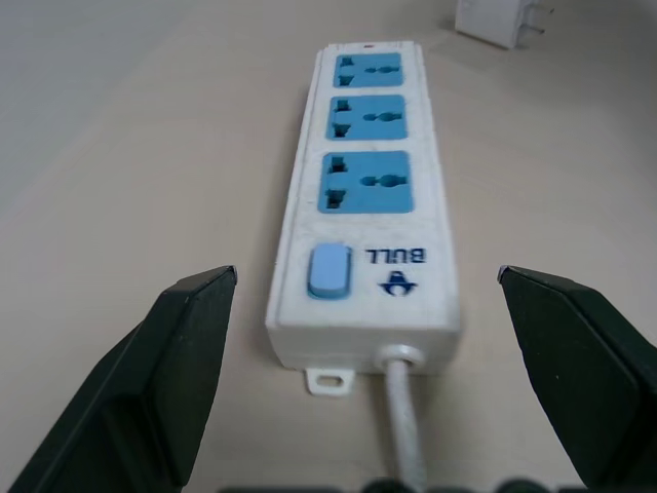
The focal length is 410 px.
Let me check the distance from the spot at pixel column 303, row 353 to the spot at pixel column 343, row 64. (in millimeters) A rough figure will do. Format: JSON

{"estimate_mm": 145}

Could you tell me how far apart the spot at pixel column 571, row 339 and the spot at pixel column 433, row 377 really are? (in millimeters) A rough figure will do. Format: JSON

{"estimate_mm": 68}

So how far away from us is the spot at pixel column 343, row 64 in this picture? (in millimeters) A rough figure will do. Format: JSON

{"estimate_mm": 199}

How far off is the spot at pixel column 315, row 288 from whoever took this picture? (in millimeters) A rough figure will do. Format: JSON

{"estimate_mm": 113}

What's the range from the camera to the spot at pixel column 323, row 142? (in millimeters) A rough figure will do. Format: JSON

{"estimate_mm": 157}

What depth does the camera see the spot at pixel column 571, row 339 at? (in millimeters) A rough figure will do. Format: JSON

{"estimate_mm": 74}

